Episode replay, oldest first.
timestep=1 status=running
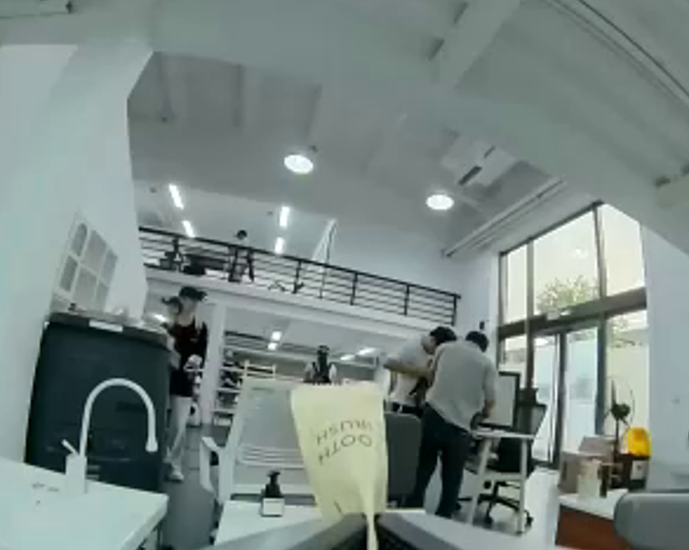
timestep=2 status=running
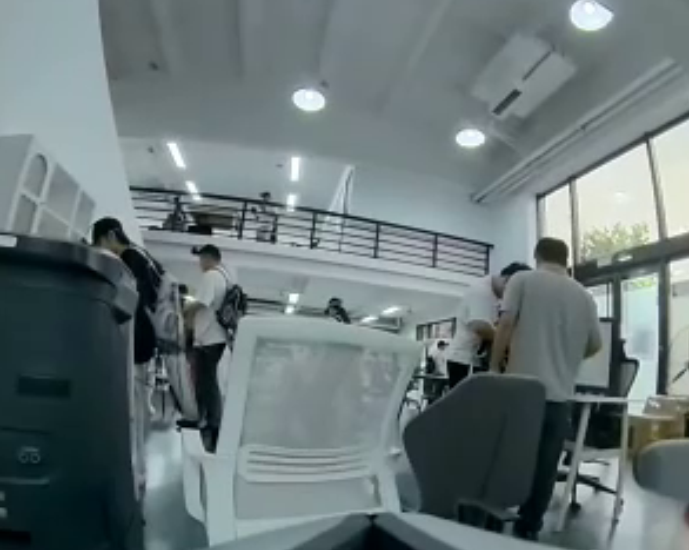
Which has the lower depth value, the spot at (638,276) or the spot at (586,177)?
spot at (638,276)
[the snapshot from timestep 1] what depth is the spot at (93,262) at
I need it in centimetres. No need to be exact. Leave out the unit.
266
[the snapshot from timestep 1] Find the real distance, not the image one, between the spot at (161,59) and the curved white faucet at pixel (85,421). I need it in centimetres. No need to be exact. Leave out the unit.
634
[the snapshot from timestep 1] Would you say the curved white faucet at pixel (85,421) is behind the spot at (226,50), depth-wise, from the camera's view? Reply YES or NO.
NO.
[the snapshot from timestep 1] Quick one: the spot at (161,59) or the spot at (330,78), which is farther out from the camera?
spot at (161,59)
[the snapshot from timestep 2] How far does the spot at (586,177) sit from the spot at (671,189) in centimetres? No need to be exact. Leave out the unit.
156
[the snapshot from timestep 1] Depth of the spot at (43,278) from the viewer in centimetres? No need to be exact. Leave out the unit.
105
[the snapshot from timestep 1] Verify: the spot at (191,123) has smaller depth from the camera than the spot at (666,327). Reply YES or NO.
NO.
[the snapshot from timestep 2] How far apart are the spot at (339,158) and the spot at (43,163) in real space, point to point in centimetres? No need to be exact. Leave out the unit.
497
